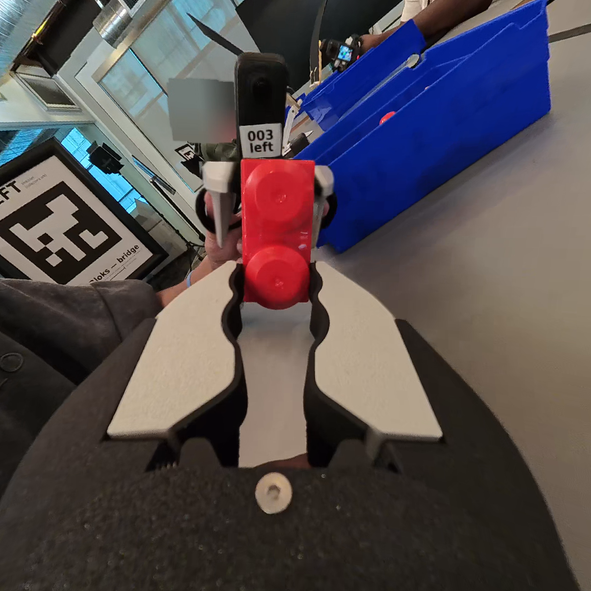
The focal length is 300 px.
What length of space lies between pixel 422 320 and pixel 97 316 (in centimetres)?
38.9

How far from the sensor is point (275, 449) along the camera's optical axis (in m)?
0.23

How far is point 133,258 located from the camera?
24.99 inches

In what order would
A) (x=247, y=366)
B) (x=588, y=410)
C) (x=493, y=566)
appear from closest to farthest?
(x=493, y=566) → (x=588, y=410) → (x=247, y=366)

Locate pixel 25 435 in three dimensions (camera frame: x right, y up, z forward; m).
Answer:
(-0.254, -0.131, 0.265)

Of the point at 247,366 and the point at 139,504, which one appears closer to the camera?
the point at 139,504

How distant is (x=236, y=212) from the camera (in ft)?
0.87

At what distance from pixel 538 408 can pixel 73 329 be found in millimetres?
435

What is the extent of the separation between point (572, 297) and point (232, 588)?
22.1 centimetres

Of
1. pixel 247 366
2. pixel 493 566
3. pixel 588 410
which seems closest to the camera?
pixel 493 566

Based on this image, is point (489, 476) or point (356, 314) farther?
point (356, 314)

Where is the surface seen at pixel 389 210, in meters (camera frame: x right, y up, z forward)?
(0.111, 0.102, 0.358)

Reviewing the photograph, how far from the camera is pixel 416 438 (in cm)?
6.4

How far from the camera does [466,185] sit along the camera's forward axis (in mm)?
326

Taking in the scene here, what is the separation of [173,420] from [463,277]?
23.7 cm

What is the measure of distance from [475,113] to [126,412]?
39.6cm

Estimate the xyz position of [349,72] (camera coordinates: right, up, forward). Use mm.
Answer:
(139, 588, 773)

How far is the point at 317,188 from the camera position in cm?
16.9

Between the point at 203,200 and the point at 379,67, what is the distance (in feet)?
2.76

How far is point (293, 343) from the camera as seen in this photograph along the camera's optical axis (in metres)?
0.31

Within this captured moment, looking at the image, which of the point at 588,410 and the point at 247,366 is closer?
the point at 588,410

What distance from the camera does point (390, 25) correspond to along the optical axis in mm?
3249

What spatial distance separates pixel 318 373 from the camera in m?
0.08
